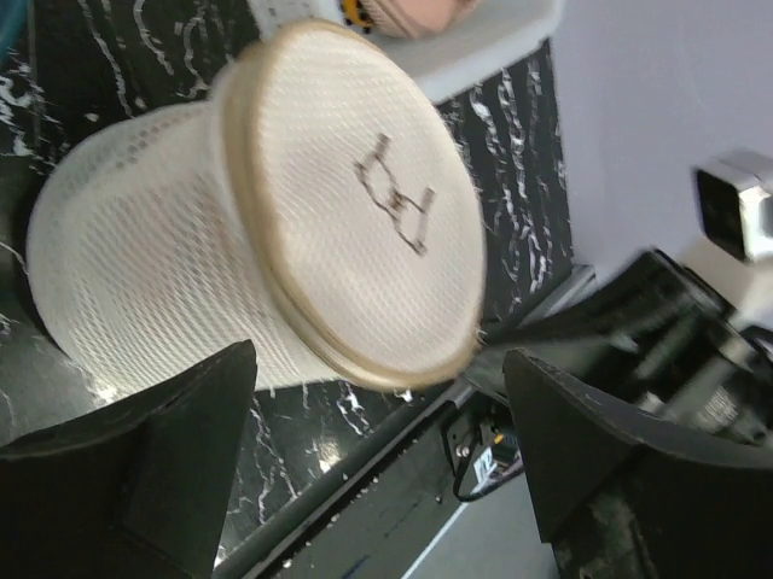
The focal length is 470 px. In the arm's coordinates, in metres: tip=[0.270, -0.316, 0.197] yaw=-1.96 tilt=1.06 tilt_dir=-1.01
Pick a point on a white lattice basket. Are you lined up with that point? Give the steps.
White lattice basket: at (294, 214)
Spot straight below the gripper: (335, 345)
Offset right in the picture ≈ -0.013 m
Offset up in the picture ≈ 0.044 m
Picture right, in the arm's axes = (cos(yaw), sin(yaw)) = (cos(-1.96), sin(-1.96)) = (-0.379, -0.925)
Picture up, in the arm's axes = (-sin(yaw), cos(yaw)) = (0.925, -0.379)
Move = offset right · picture right + offset up · picture up = -0.013 · (-0.379, -0.925) + 0.044 · (0.925, -0.379) = (0.046, -0.005) m
Target = tip + move = (0.270, -0.316) + (0.046, -0.005) = (0.316, -0.321) m
Length of the move = √(0.046² + (-0.005)²) = 0.046 m
Lined up (within 0.02 m)? 0.046 ≥ 0.02, so no
